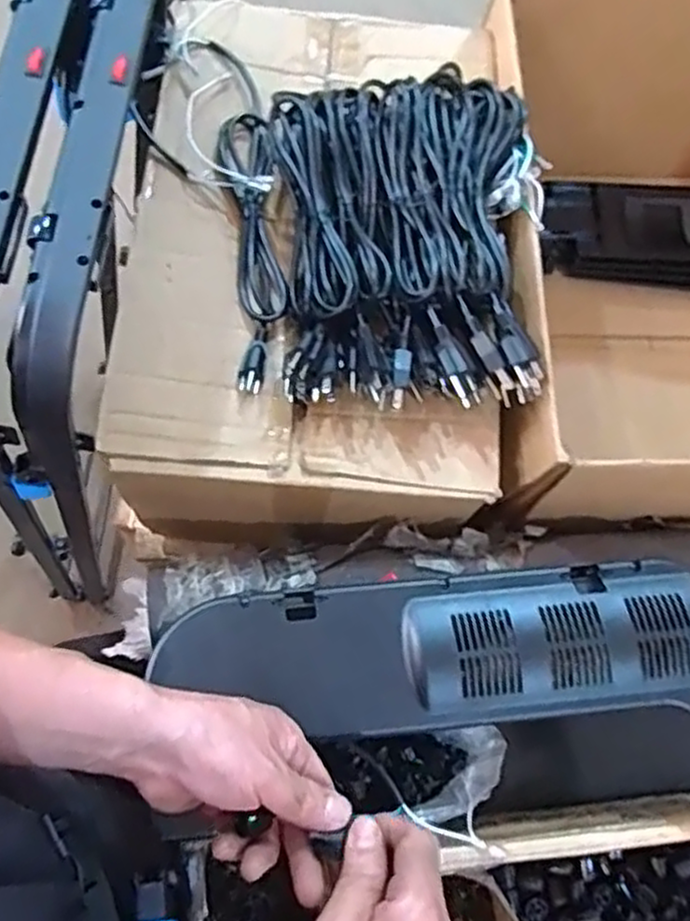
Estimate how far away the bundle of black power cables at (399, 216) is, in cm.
67.0
